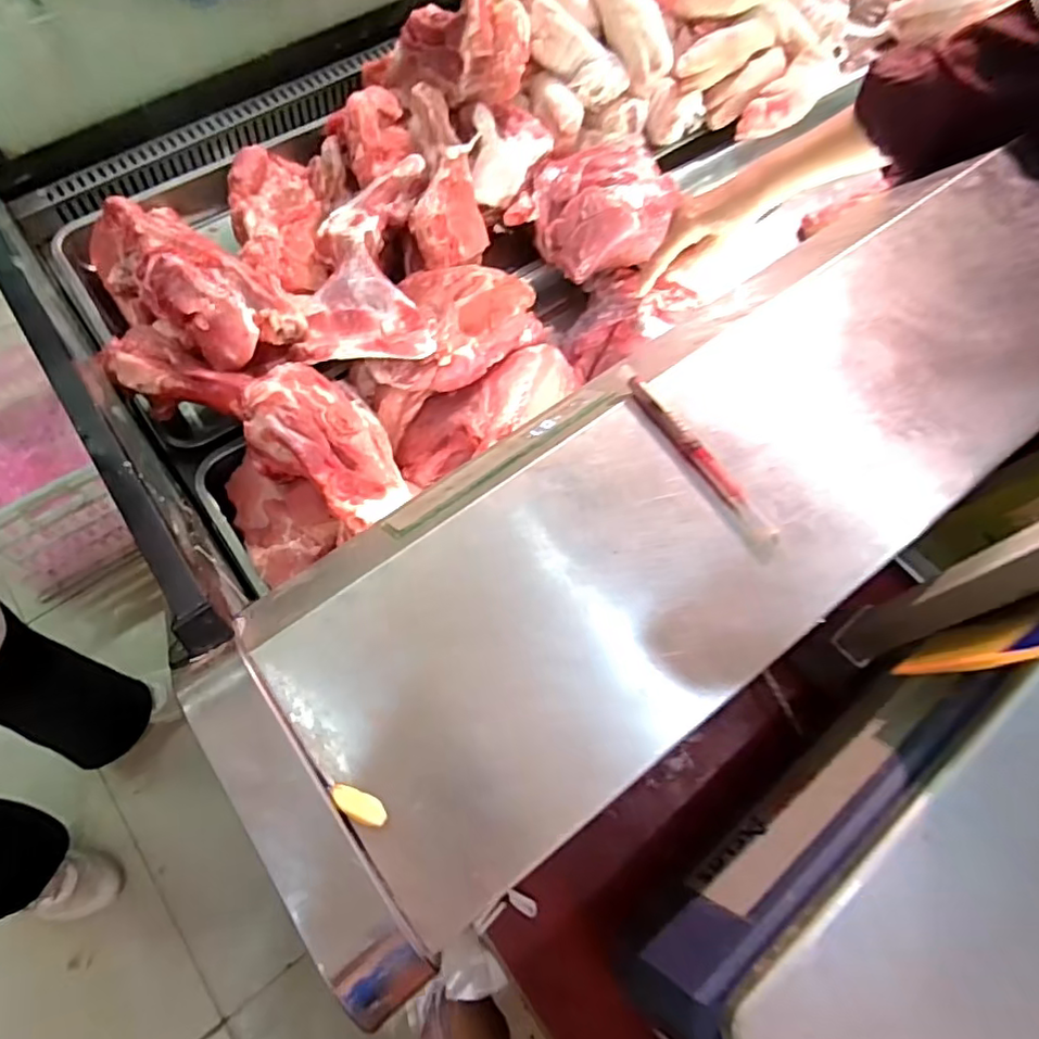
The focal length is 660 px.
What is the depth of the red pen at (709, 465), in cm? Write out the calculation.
Opposite edges: (626, 379), (772, 548)
Actual size parallel to the image plane ~ 14.1 cm
Size in pixels = sqrt((772 - 626)**2 + (548 - 379)**2) = 223 px
Depth = focal length * actual size / size in pixels = 660 * 14.1 / 223 = 41.7 cm
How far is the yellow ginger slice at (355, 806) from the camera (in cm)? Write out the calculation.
Opposite edges: (329, 794), (388, 818)
Actual size parallel to the image plane ~ 3.2 cm
Size in pixels = sqrt((388 - 329)**2 + (818 - 794)**2) = 64 px
Depth = focal length * actual size / size in pixels = 660 * 3.2 / 64 = 33.0 cm
